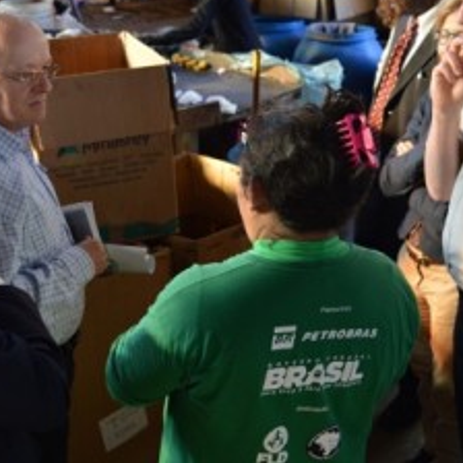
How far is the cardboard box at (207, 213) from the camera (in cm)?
272.9
